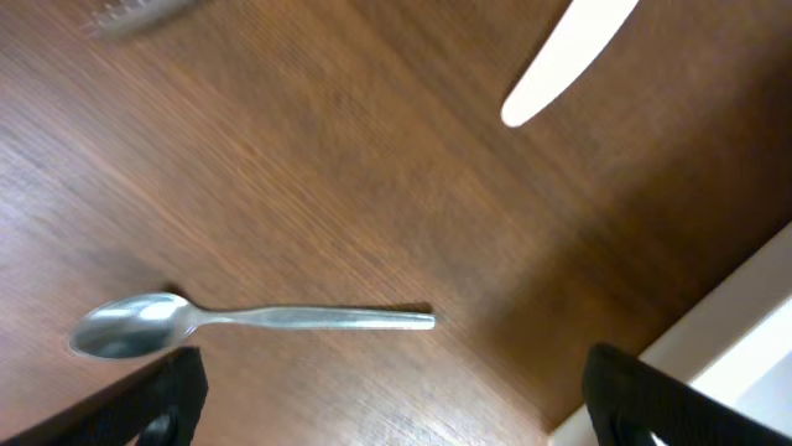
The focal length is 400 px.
### How far do I need to slide sideways to line up with the knife at (592, 19)? Reply in plain English.
That's 0.076m right.

### Please report the up or down distance, in the wrist camera image, between the gripper's pointing line and the knife at (592, 19). Reply in plain English.
I'd say 0.075m up.

### Is the gripper going to be short of the knife at (592, 19) even after moving 0.2m in the direction it points? Reply YES or NO.
NO

